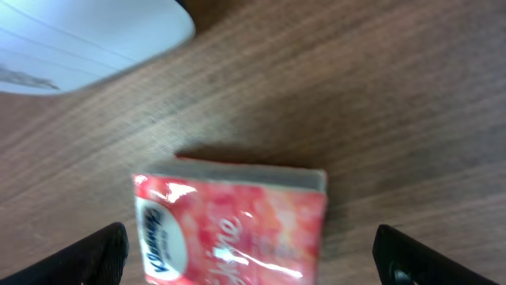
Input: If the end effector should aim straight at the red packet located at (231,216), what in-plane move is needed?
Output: Move 6 millimeters left and 10 millimeters up to align with the red packet located at (231,216).
